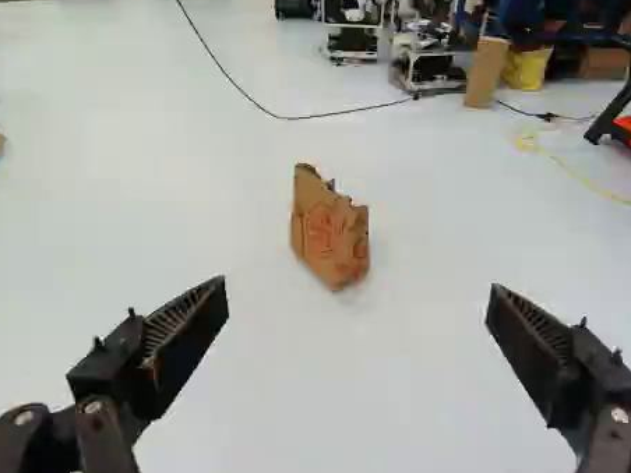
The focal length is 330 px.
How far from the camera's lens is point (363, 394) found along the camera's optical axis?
943 mm

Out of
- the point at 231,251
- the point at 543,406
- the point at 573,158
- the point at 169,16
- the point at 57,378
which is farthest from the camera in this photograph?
the point at 169,16

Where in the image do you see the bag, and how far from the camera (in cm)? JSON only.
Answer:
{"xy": [331, 230], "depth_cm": 114.9}

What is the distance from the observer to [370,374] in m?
0.980

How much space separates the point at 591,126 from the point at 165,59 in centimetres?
351.1

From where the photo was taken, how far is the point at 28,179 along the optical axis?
1.817m

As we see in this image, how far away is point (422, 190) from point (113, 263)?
1340mm

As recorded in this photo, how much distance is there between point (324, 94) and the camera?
2491mm

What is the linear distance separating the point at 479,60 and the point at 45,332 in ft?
8.532

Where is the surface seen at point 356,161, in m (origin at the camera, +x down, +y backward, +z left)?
(-0.417, -1.806, -0.229)

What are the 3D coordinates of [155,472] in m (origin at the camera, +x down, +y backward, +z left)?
(0.556, -0.866, 0.373)

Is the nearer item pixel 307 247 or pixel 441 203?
pixel 307 247

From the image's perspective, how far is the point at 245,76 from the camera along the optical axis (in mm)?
2821

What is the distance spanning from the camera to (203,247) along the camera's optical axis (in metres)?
1.401

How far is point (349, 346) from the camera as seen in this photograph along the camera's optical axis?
1.049 meters

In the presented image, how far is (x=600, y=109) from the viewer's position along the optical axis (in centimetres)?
214.0

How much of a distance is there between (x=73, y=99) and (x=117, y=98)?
30.5cm

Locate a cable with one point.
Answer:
[274,115]

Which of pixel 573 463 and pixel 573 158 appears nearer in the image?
pixel 573 463
